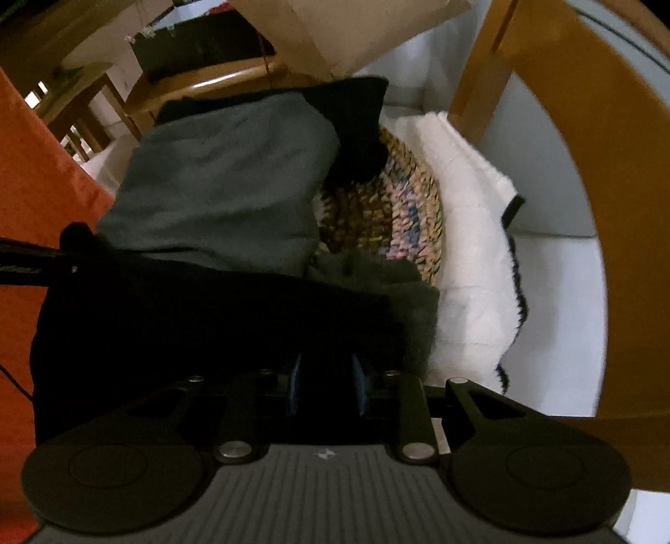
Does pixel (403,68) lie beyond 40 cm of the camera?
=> yes
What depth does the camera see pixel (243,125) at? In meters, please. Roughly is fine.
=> Estimated at 0.24 m.
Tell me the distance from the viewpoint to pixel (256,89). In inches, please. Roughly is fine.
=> Approximately 20 in.
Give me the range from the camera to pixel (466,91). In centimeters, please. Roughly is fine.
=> I'd estimate 27 cm.
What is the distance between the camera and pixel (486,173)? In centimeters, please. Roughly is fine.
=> Looks like 28 cm.
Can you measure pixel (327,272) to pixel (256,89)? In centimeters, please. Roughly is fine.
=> ~47 cm
